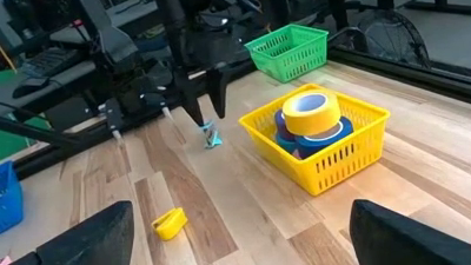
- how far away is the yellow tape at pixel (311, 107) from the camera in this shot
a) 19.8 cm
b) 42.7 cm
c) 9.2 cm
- b)
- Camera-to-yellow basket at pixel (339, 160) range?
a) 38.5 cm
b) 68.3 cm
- a)
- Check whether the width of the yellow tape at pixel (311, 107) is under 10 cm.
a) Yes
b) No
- a)
